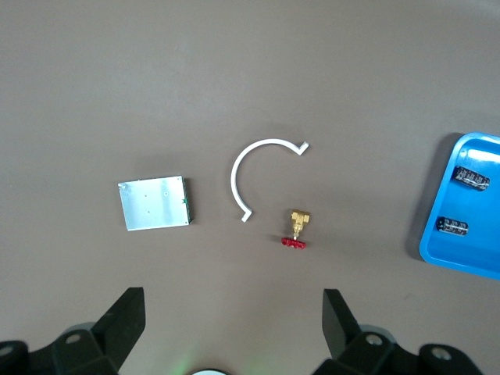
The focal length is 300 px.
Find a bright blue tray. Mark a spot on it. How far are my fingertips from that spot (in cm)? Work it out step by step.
Where the fingertips would meet: pixel (233, 305), depth: about 16.4 cm
Bright blue tray: pixel (473, 253), depth: about 61.6 cm
Forward = object depth - fingertip depth = 61.6 - 16.4 = 45.2 cm
Right of the fingertips: about 46.3 cm
Down from the fingertips: about 6.7 cm
Total distance = sqrt(forward^2 + right^2 + down^2) = sqrt(45.2^2 + 46.3^2 + 6.7^2) = 65.1 cm
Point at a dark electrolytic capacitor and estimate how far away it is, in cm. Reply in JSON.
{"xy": [445, 224], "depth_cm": 58.6}
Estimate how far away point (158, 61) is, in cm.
58.7
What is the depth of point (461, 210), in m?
0.60
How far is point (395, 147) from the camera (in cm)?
59.2
